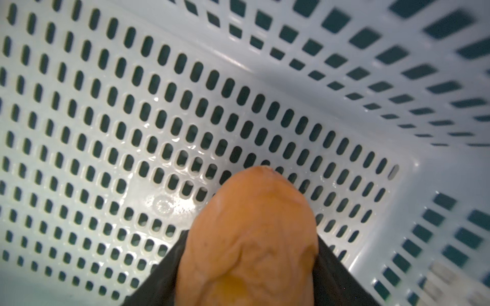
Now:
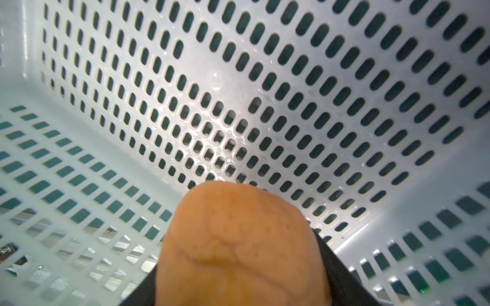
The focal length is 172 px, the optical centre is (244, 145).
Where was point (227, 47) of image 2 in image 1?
[181, 190]
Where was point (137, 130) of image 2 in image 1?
[92, 274]
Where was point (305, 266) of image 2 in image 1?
moved
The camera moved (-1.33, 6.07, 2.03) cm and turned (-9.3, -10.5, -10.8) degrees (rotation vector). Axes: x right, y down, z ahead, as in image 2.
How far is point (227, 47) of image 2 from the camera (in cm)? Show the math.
Match in image 1: (181, 190)
Lens distortion: small, but non-square pixels can throw off triangulation
Estimated depth ≈ 11.0 cm
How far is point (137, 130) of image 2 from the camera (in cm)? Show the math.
Match in image 1: (92, 274)
Lens distortion: small, but non-square pixels can throw off triangulation
Estimated depth ≈ 14.7 cm
